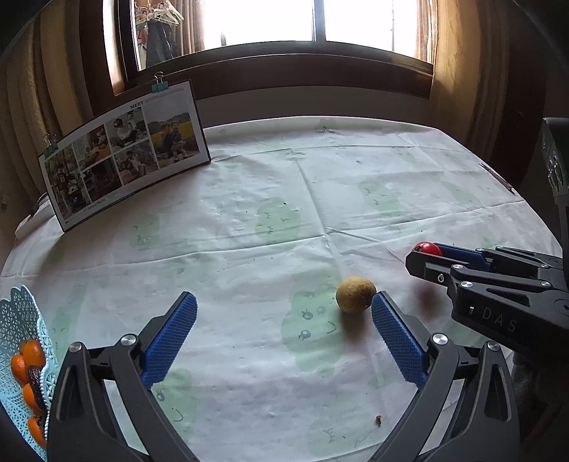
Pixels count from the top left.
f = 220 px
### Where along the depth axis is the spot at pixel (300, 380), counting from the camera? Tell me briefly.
11 centimeters, roughly.

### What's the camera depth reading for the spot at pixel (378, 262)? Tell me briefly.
17 centimeters.

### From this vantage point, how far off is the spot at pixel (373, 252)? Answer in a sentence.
It's roughly 18 centimeters from the lens.

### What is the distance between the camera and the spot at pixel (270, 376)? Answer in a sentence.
Its depth is about 12 centimeters.

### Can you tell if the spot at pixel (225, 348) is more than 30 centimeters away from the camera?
no

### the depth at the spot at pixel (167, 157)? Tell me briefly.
29 centimeters or so.

